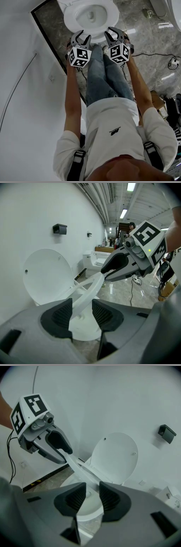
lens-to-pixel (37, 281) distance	23 cm
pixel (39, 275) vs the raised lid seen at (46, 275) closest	pixel (39, 275)
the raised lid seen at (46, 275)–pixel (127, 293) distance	127 cm
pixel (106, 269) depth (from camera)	18 cm
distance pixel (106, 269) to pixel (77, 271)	115 cm
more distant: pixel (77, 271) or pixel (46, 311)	pixel (77, 271)
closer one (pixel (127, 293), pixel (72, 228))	pixel (72, 228)
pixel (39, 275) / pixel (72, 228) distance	99 cm
